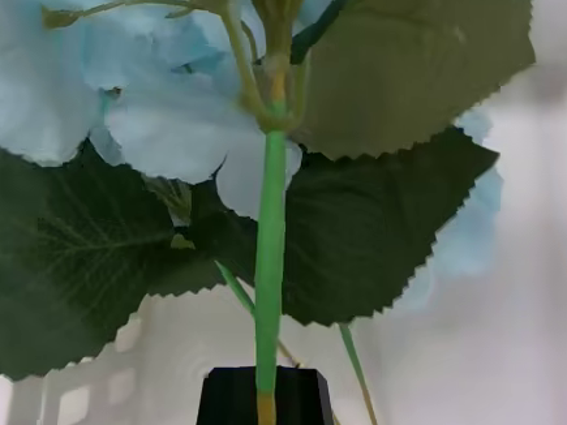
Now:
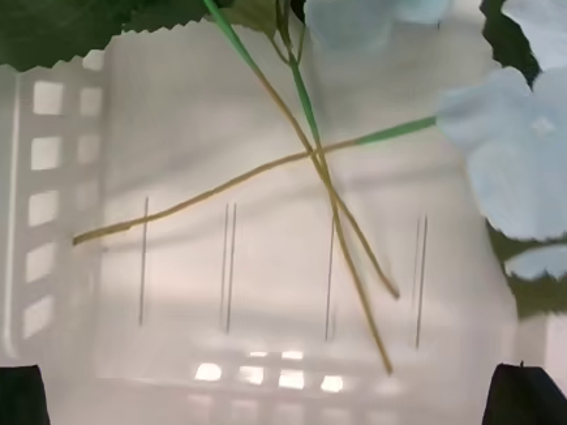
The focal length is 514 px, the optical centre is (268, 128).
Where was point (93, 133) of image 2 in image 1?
[127, 367]
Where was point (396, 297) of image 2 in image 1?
out of view
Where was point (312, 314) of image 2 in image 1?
out of view
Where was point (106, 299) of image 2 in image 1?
out of view
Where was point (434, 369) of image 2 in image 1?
out of view
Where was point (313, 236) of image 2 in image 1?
out of view
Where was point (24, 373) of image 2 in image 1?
on the gripper
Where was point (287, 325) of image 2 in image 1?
out of view
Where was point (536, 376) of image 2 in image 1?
on the gripper
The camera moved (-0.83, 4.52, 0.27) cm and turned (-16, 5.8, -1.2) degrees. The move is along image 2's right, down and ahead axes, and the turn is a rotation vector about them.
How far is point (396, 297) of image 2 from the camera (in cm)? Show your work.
Same point in image 1: out of view, so can't triangulate
Depth ≈ 29.0 cm
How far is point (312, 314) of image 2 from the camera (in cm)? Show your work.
Same point in image 1: out of view, so can't triangulate
Depth ≈ 29.1 cm
